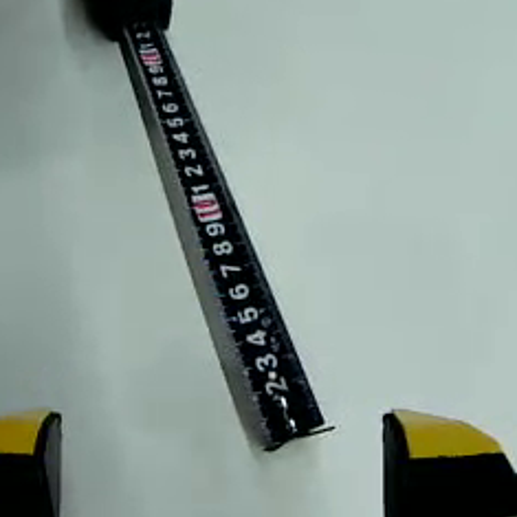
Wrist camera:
The breadth of the tape measure @ (251,342) is about 1.0 in.
